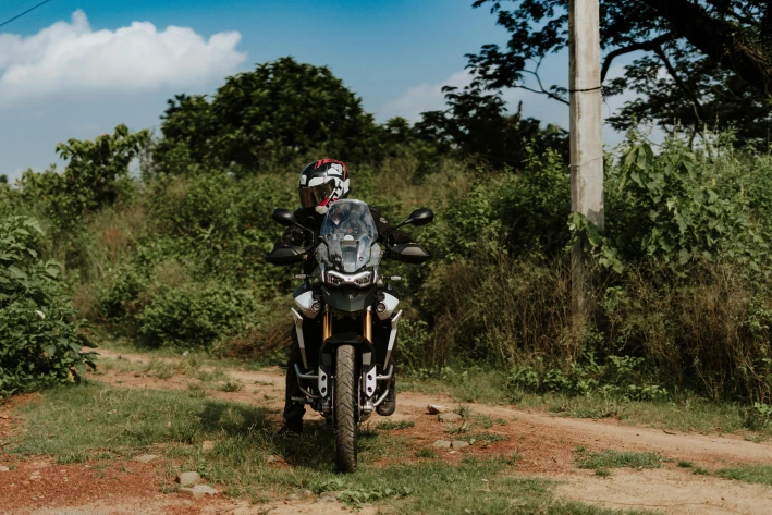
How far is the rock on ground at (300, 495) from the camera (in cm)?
541.0
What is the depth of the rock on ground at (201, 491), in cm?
553.1
